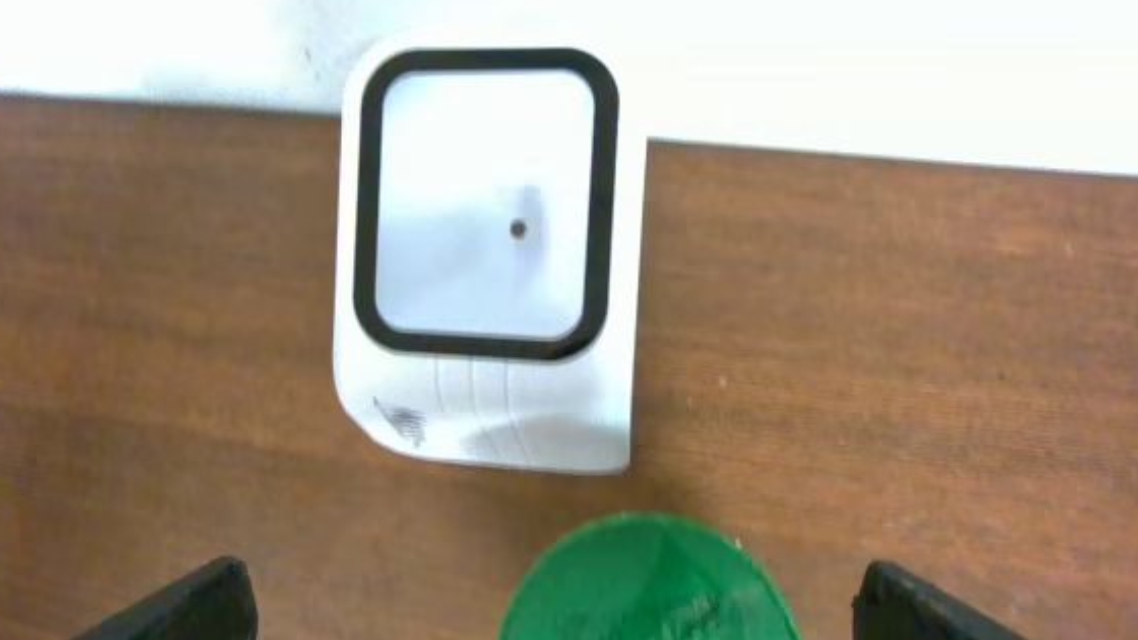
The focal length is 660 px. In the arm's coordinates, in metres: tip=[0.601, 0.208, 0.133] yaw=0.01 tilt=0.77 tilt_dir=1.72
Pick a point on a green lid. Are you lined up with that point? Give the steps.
Green lid: pixel (649, 630)
Where the gripper would land if lowered straight down: (584, 589)
Gap right in the image: about 0.014 m
Gap up in the image: about -0.008 m
Image right, in the arm's axes = (cos(yaw), sin(yaw)) = (cos(0.01), sin(0.01)) = (1.000, 0.010)
Image up, in the arm's axes = (-sin(yaw), cos(yaw)) = (-0.010, 1.000)
Move = gap right * image right + gap up * image up = 0.014 * (1.000, 0.010) + (-0.008) * (-0.010, 1.000) = (0.014, -0.008) m
New position = tip + move = (0.601, 0.208) + (0.014, -0.008) = (0.615, 0.200) m
Distance to move = sqrt(0.014^2 + (-0.008)^2) = 0.016 m
Lined up (within 0.02 m)? 0.016 < 0.02, so yes
